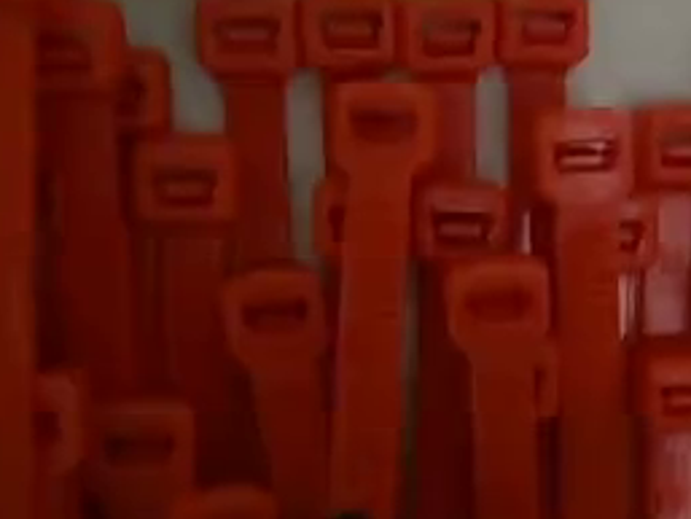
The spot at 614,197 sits 10 cm from the camera.
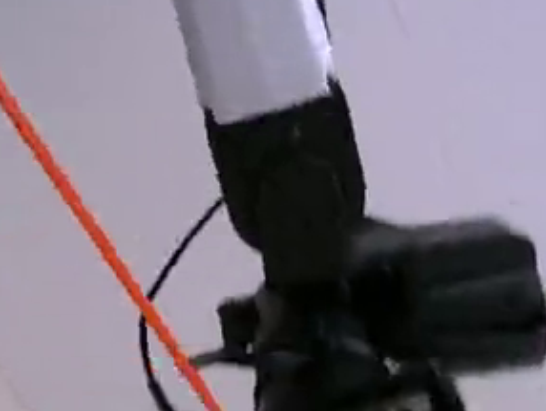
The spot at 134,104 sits 83 cm from the camera.
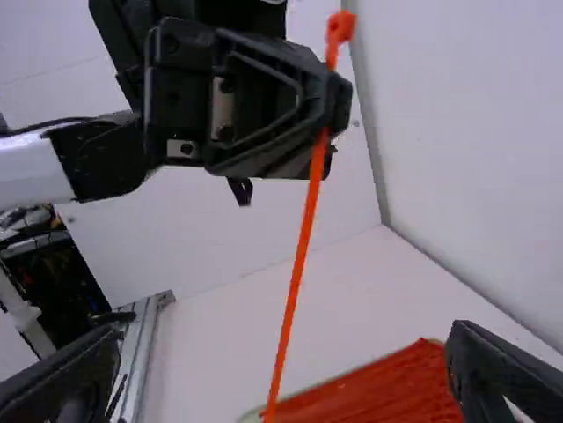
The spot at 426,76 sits 64 cm from the camera.
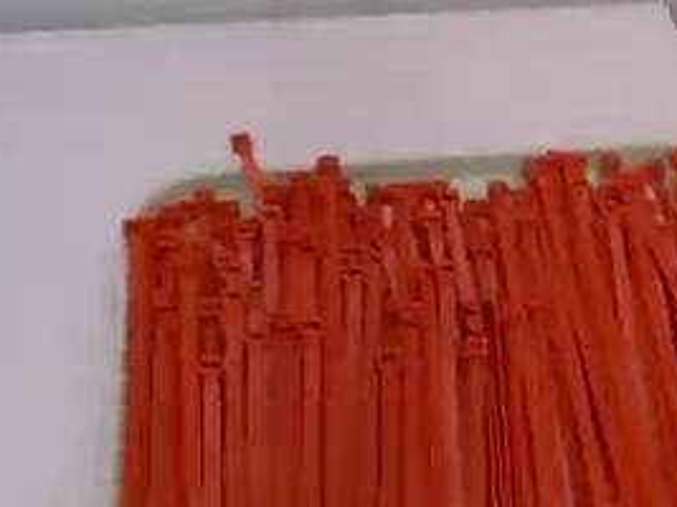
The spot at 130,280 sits 40 cm from the camera.
